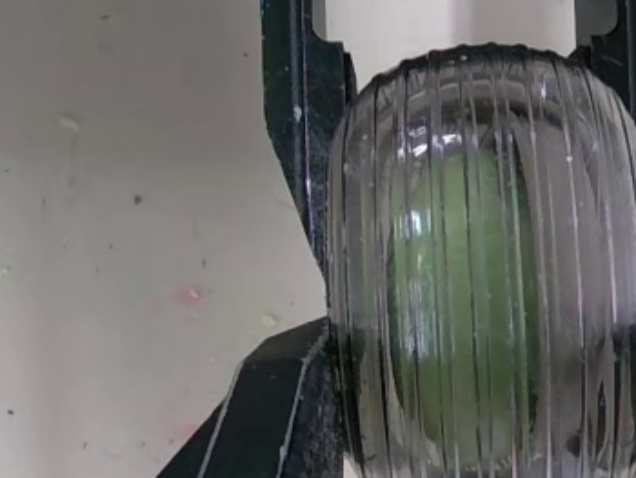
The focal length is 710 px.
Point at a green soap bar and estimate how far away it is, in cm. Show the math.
Position in the image: (464, 293)
Endpoints: (459, 154), (466, 466)
Size in the image = √((466 - 459)² + (466 - 154)²) = 312 px
Real size ≈ 3.8 cm
Distance from the camera = focal length × real size / size in the image = 710 × 3.8 / 312 = 8.6 cm
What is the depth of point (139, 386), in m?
0.186
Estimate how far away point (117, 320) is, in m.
0.187
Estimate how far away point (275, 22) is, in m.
0.117
